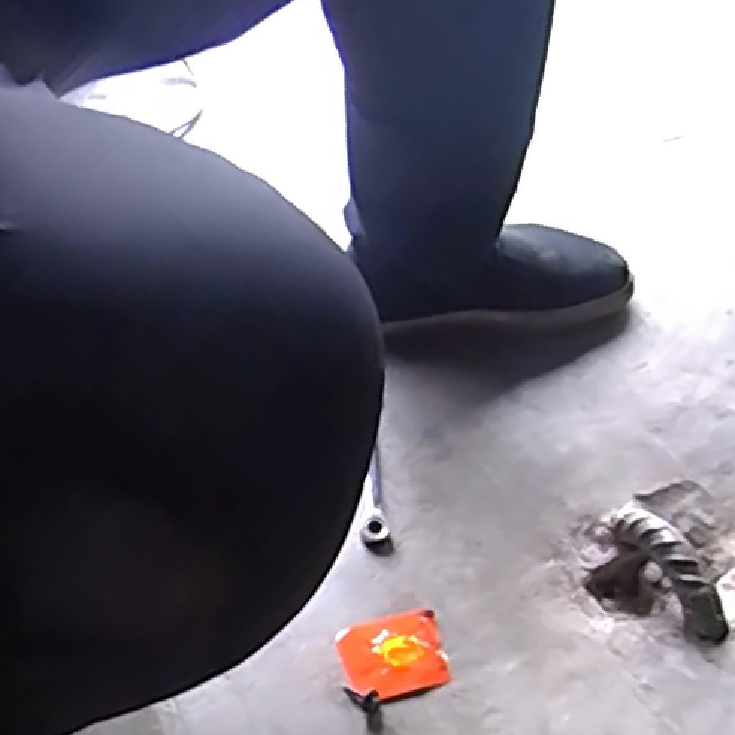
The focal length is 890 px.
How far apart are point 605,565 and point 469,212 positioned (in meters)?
0.292

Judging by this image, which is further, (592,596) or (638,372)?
(638,372)

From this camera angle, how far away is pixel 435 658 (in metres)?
0.617

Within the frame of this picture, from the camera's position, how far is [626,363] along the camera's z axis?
0.822 meters

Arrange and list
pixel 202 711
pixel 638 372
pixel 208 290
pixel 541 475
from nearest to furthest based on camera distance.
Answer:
pixel 208 290, pixel 202 711, pixel 541 475, pixel 638 372

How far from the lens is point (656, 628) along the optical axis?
662 millimetres

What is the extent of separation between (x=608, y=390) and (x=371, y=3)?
1.286 feet

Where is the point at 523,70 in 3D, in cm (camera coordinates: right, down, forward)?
(10.0, -19.4, 61.9)

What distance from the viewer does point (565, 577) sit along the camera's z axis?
2.277 feet

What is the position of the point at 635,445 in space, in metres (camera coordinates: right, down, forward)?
(0.221, 0.067, 0.770)

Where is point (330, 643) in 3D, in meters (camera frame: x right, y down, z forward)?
(-0.026, 0.195, 0.616)

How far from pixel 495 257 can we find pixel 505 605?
0.308 meters

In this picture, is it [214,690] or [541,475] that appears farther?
[541,475]

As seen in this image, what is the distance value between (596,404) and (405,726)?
34.2 cm

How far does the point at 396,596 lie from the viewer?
2.153 feet

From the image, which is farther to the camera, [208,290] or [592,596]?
[592,596]

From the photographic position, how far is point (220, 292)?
246mm

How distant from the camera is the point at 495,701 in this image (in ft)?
1.980

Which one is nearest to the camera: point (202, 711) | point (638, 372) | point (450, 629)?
point (202, 711)

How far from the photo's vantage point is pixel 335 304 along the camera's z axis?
239mm

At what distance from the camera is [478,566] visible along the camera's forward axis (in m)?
0.679

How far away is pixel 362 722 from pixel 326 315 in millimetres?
422

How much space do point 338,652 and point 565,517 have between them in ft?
0.731
